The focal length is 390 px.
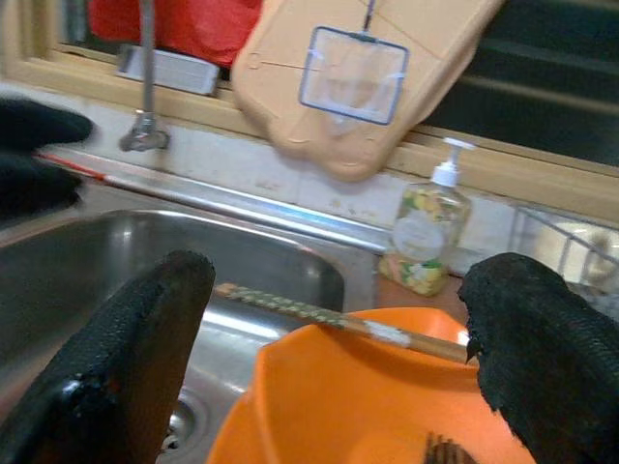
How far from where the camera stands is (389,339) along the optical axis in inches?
9.00

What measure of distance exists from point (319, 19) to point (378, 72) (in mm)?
117

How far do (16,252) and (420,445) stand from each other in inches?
16.52

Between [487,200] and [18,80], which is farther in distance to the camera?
[18,80]

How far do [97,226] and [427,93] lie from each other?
1.545 ft

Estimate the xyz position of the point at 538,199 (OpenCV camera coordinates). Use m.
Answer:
(0.326, -0.042, 0.548)

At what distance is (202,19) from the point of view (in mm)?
588

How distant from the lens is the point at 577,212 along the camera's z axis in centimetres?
54.3

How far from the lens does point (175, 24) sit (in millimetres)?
600

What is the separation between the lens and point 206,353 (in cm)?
51.3

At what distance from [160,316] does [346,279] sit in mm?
392

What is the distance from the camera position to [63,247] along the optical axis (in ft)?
1.503

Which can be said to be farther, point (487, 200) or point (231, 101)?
point (231, 101)

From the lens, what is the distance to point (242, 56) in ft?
1.835

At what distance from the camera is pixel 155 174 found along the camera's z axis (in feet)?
2.054

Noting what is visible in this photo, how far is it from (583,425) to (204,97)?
2.108 ft

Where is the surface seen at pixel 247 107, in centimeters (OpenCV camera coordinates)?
(-9.2, -18.2, 58.2)

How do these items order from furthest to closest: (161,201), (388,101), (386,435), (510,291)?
1. (161,201)
2. (388,101)
3. (386,435)
4. (510,291)

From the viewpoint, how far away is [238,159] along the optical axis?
0.608 meters

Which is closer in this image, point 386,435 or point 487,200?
point 386,435

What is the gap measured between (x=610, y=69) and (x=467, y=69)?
196 millimetres

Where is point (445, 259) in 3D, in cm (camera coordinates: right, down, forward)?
(16.1, 3.6, 45.5)

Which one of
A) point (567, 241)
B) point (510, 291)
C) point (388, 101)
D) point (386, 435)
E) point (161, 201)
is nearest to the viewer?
point (510, 291)
